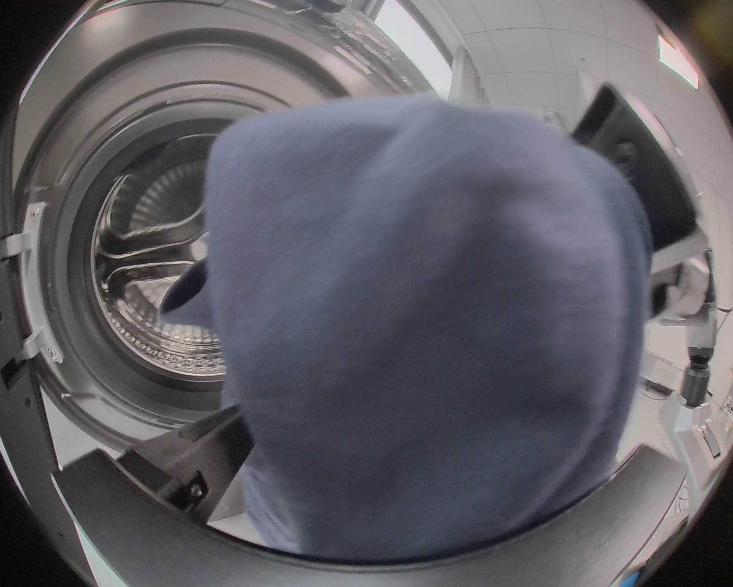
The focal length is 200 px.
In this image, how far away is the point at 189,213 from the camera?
0.286 m

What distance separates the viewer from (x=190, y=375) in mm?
194

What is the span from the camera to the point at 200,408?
0.160 metres

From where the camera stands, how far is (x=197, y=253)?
0.321m

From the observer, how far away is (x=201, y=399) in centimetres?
17.5
